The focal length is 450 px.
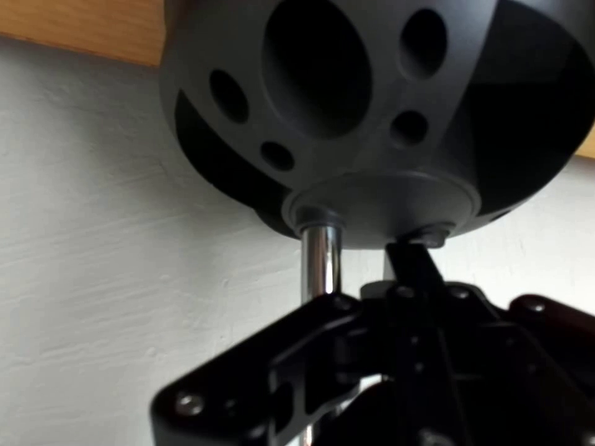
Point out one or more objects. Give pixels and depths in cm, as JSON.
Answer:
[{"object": "small knob", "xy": [434, 236], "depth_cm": 16.3}, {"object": "shiny chrome post", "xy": [320, 256], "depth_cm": 15.3}]

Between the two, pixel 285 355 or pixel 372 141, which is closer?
pixel 285 355

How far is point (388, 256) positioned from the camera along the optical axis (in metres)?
0.15

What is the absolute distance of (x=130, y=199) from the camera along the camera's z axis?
23.5cm

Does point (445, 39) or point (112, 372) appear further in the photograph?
point (112, 372)

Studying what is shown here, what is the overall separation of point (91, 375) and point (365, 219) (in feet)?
0.46

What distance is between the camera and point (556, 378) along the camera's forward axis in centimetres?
8.4

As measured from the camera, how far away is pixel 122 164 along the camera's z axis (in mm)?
240

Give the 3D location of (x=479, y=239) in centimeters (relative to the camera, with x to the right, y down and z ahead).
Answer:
(11.2, 1.0, 27.5)

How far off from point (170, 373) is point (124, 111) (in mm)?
139

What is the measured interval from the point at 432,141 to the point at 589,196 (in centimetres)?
24.6

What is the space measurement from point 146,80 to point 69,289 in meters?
0.12

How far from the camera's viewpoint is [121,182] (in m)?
0.24

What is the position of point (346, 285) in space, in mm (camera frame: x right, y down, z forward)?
(27, 34, 246)

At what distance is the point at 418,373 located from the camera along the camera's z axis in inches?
3.39

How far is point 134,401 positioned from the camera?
203 mm

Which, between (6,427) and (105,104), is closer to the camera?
(6,427)

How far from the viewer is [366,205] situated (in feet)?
0.48
